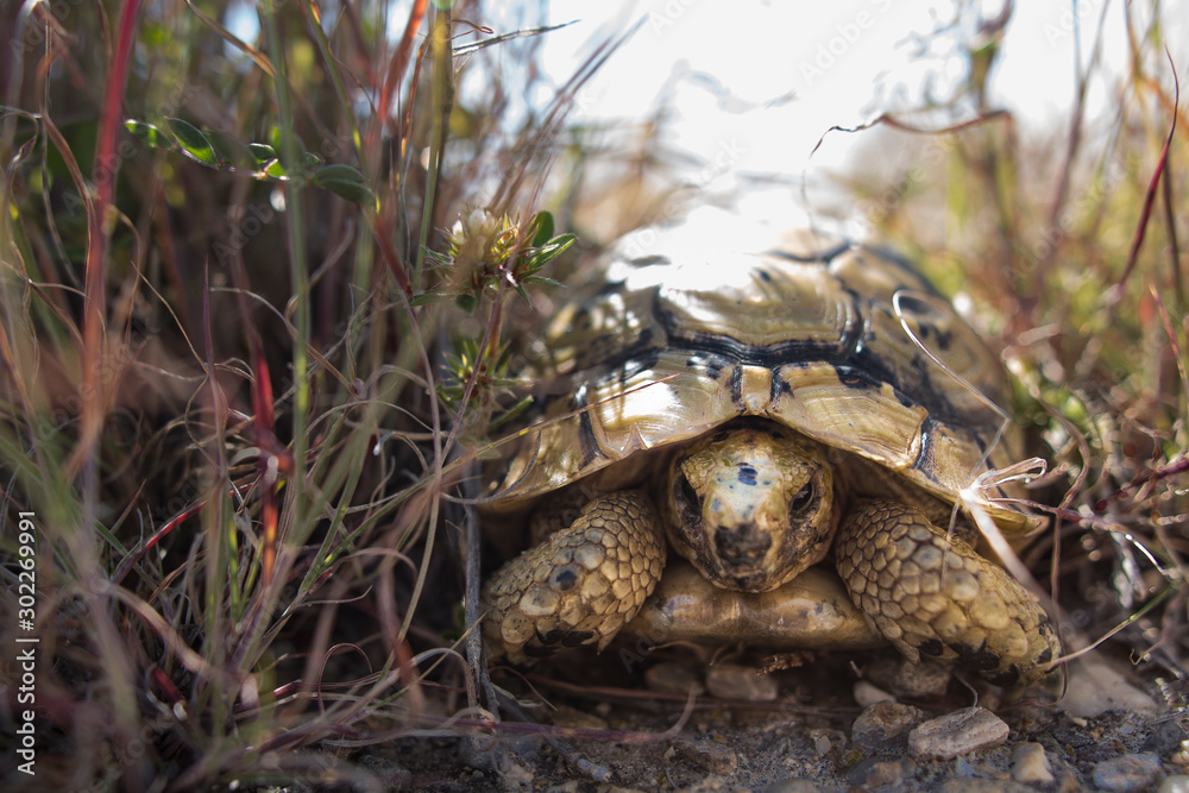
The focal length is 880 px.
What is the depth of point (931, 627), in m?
0.18
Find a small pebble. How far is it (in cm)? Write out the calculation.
Pixel: (957, 735)
Edge pixels: (908, 744), (1006, 724)
Apparent size = sqrt((1006 - 908)**2 + (744 - 724)**2) = 100 px
True size ~ 1.9 cm
Depth = focal length * true size / apparent size = 880 * 1.9 / 100 = 16.7 cm
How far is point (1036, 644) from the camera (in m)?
0.18
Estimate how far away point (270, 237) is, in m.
0.26
